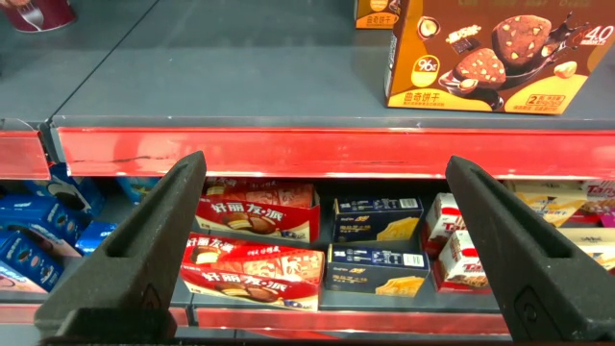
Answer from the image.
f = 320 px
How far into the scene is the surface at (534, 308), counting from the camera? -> about 74 mm
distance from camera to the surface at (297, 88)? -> about 280 mm
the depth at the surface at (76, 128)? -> about 255 mm
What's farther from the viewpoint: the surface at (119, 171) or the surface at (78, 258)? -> the surface at (78, 258)
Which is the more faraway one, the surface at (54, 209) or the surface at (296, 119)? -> the surface at (54, 209)
